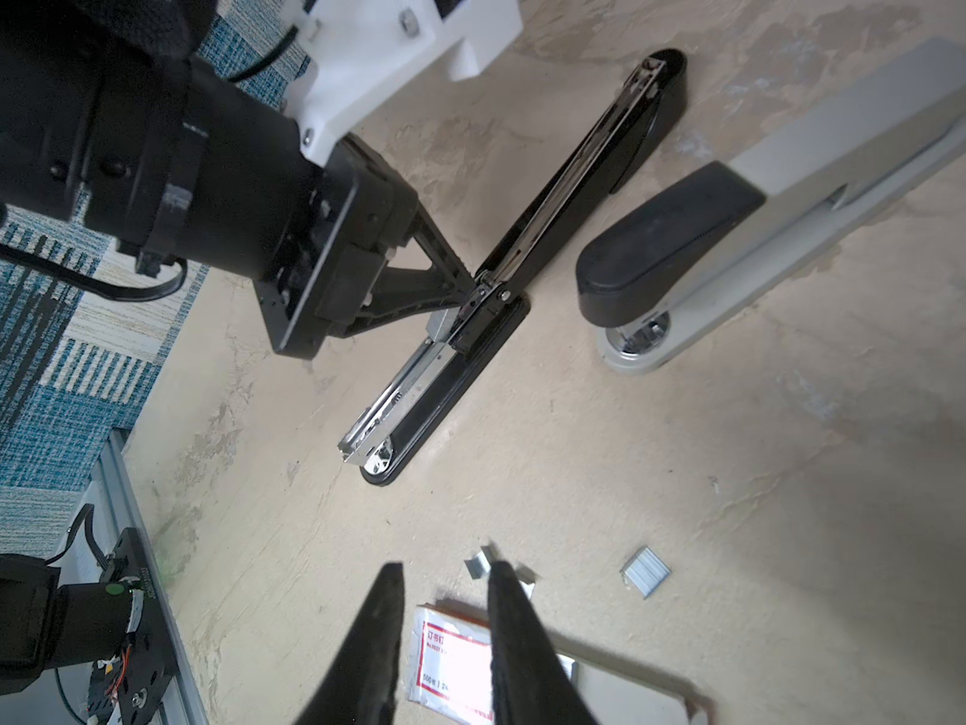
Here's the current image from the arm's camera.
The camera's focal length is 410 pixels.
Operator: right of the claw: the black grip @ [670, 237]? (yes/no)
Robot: yes
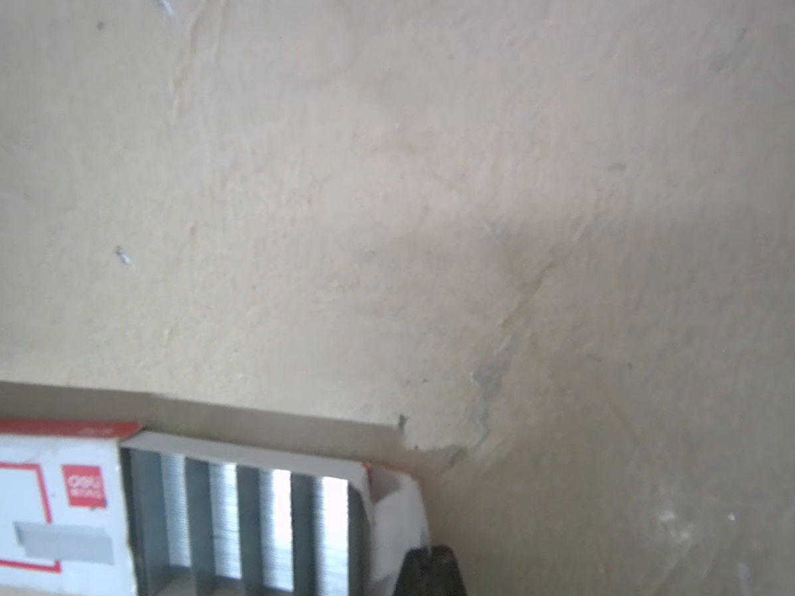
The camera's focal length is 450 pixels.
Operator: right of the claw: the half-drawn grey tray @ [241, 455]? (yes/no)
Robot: no
